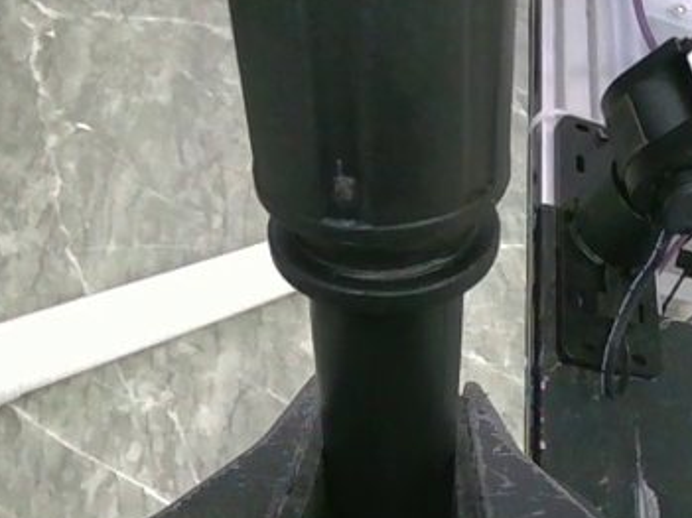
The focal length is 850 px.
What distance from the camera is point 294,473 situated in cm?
9.9

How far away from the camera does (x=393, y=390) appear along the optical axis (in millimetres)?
90

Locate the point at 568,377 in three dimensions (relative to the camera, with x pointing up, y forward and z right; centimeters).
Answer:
(-7.1, 49.9, 13.5)

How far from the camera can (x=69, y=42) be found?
54.3 centimetres

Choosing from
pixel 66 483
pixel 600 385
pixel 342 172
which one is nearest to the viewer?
pixel 342 172

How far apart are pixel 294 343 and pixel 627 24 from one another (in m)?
0.427

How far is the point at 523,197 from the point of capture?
57.0 centimetres

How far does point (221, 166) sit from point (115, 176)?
0.061 meters

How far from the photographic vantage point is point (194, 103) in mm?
543

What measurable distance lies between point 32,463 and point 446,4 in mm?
395

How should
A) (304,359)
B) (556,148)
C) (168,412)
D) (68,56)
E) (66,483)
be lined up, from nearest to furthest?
(66,483)
(168,412)
(304,359)
(68,56)
(556,148)

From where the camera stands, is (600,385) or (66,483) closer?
(66,483)

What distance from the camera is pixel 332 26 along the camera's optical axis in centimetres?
6.2

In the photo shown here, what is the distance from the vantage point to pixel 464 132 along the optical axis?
6.8cm

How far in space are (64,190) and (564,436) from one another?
31.3 centimetres

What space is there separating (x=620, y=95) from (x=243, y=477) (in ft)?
1.388

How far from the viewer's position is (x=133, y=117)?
52.5 cm

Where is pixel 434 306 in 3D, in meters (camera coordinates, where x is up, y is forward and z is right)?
(-0.004, 0.079, 0.008)

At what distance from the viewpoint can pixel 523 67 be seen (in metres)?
0.641

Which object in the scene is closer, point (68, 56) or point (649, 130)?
point (649, 130)

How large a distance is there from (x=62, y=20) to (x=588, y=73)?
1.232ft

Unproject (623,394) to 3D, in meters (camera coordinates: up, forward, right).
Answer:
(-0.083, 0.502, 0.170)

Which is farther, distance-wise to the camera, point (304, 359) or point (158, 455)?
point (304, 359)
